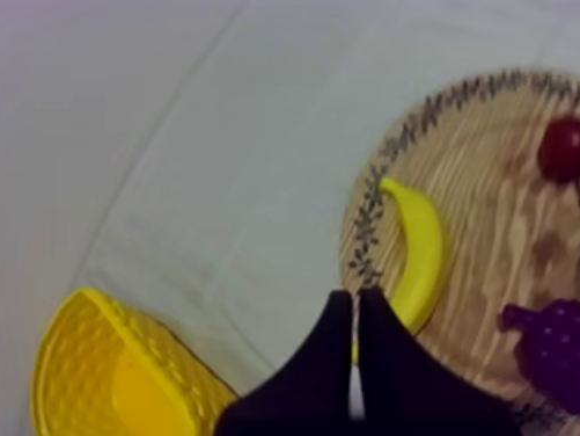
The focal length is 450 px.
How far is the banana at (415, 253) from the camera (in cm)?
37.3
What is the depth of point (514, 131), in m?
0.388
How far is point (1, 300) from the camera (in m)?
0.468
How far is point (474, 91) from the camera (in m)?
0.411
